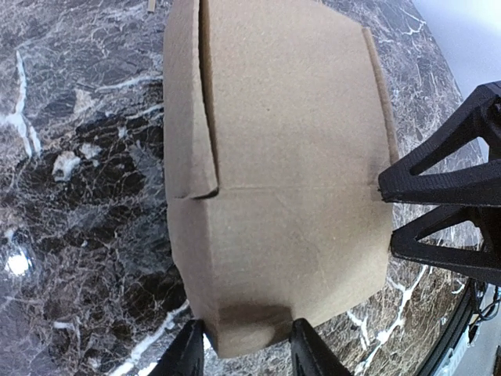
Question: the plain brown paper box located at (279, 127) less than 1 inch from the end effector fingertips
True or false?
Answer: false

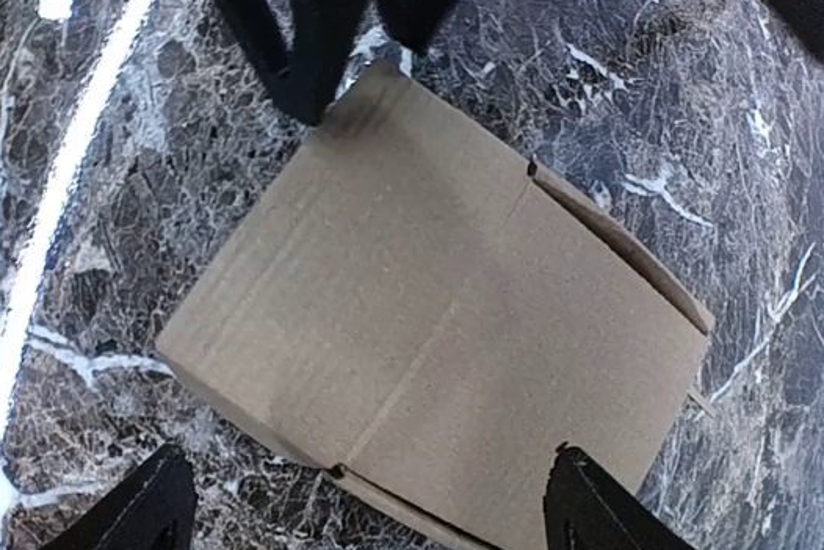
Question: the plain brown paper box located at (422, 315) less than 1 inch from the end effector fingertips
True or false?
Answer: false

